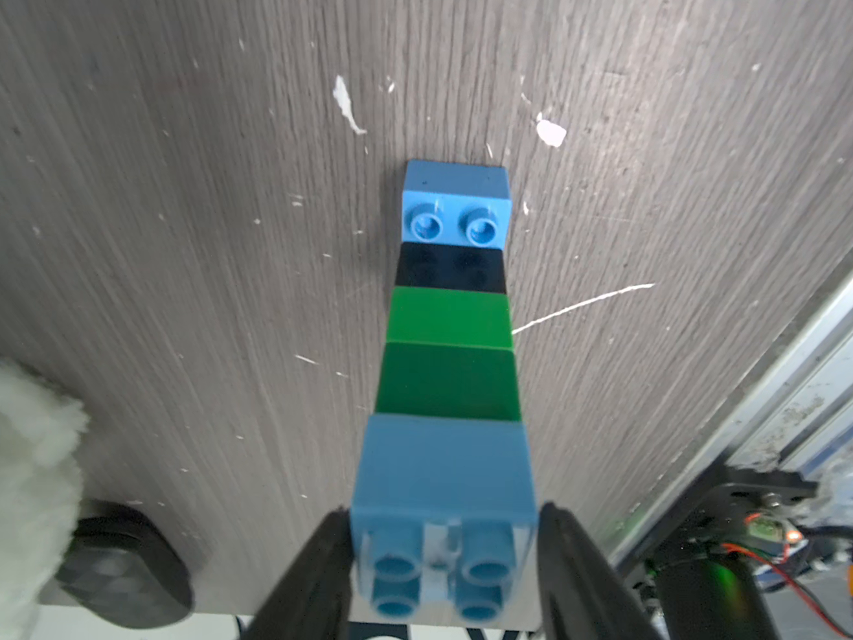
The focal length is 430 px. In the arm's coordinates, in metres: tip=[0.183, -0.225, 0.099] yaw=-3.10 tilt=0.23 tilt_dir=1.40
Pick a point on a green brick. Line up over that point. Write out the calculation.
Green brick: at (453, 317)
Spot straight below the gripper: (441, 536)
Error right in the image ≈ 0.001 m
Error up in the image ≈ 0.024 m
Image right, in the arm's axes = (cos(yaw), sin(yaw)) = (cos(-3.10), sin(-3.10)) = (-0.999, -0.042)
Image up, in the arm's axes = (-sin(yaw), cos(yaw)) = (0.042, -0.999)
Move = error right × image right + error up × image up = 0.001 × (-0.999, -0.042) + 0.024 × (0.042, -0.999) = (0.000, -0.024) m
Goal = tip + move = (0.183, -0.225) + (0.000, -0.024) = (0.183, -0.249) m
Distance to move = √(0.000² + (-0.024)²) = 0.024 m
Lined up before the move (within 0.02 m)? 0.024 ≥ 0.02, so no
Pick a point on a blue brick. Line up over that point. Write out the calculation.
Blue brick: at (458, 199)
Spot straight below the gripper: (441, 536)
Error right in the image ≈ 0.002 m
Error up in the image ≈ 0.040 m
Image right, in the arm's axes = (cos(yaw), sin(yaw)) = (cos(-3.10), sin(-3.10)) = (-0.999, -0.042)
Image up, in the arm's axes = (-sin(yaw), cos(yaw)) = (0.042, -0.999)
Move = error right × image right + error up × image up = 0.002 × (-0.999, -0.042) + 0.040 × (0.042, -0.999) = (0.000, -0.040) m
Goal = tip + move = (0.183, -0.225) + (0.000, -0.040) = (0.183, -0.265) m
Distance to move = √(0.000² + (-0.040)²) = 0.040 m
Lined up before the move (within 0.02 m)? 0.040 ≥ 0.02, so no
